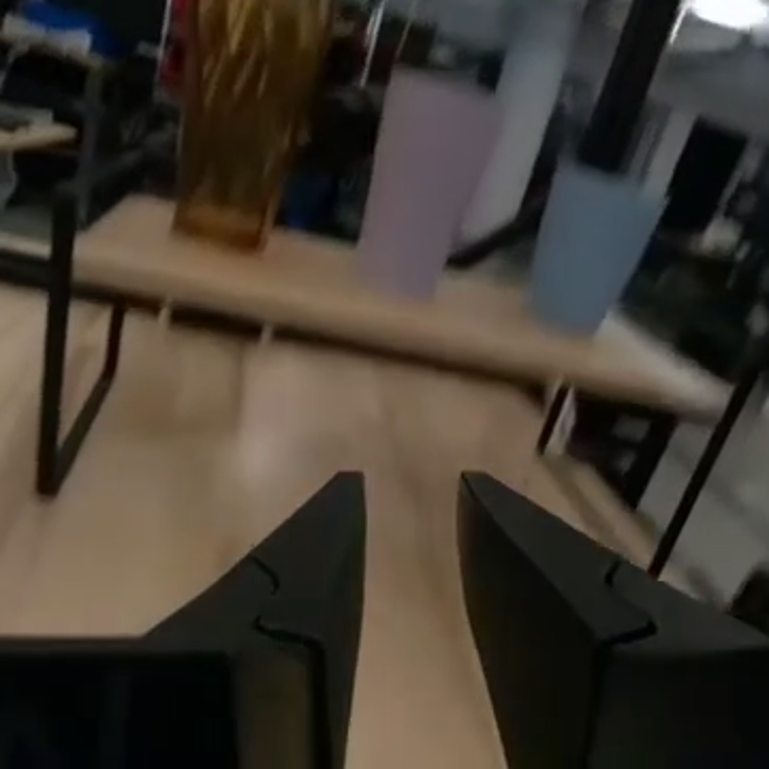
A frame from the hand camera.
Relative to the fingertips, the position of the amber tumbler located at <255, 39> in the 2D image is higher.
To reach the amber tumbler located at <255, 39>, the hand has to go left.
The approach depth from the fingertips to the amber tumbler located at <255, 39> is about 38.1 centimeters.
